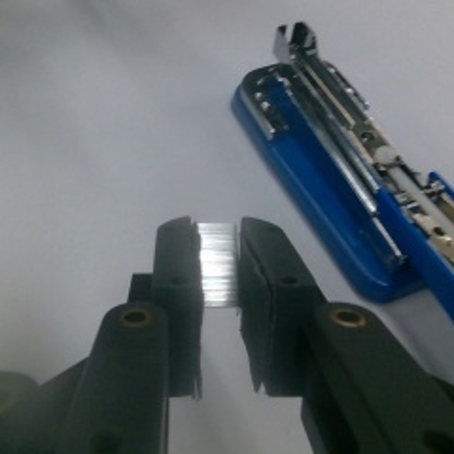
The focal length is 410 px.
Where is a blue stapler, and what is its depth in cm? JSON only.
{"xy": [409, 241], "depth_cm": 14.3}
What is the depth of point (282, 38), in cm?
19.5
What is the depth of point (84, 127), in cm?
22.2
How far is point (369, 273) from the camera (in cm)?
15.4
